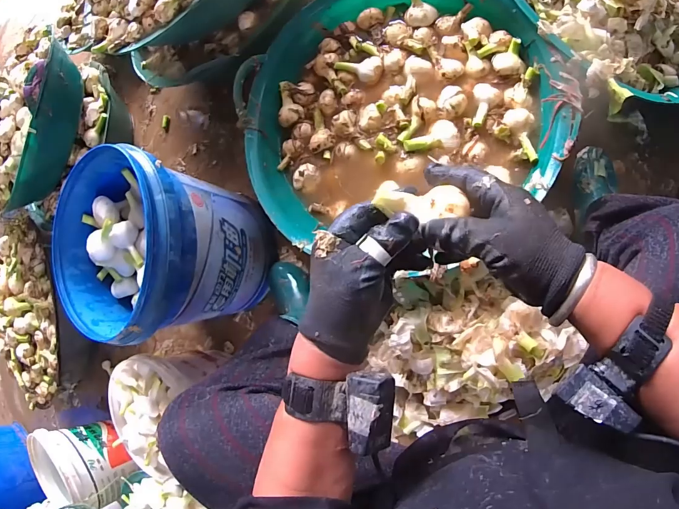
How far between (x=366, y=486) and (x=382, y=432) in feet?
0.516

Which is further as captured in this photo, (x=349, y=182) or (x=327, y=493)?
(x=349, y=182)

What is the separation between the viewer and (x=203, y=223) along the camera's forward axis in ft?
1.961

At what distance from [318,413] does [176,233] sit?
337 millimetres

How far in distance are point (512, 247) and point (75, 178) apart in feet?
2.310

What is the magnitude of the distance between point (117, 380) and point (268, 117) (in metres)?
0.620

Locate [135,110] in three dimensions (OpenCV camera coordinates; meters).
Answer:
(-0.685, -0.448, 1.076)

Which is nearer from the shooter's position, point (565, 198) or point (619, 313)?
point (619, 313)

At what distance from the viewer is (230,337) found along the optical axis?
873 mm

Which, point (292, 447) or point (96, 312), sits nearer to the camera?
point (292, 447)

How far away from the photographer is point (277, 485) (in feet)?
0.916

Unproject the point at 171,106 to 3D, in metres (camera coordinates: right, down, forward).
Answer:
(-0.510, -0.418, 1.005)

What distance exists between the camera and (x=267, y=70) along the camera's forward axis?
666 mm

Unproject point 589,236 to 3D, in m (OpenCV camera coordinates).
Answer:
(0.363, -0.020, 0.480)

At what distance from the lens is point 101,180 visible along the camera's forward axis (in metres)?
0.619

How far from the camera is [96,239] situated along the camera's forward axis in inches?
23.68

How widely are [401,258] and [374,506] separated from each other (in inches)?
9.88

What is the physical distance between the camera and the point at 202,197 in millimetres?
624

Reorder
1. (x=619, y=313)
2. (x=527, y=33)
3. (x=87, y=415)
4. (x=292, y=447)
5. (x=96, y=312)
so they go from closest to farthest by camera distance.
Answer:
(x=619, y=313) < (x=292, y=447) < (x=527, y=33) < (x=96, y=312) < (x=87, y=415)

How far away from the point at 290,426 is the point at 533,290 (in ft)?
0.709

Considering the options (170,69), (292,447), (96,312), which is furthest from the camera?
(170,69)

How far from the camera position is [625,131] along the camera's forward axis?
1.912ft

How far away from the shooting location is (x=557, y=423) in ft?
1.035
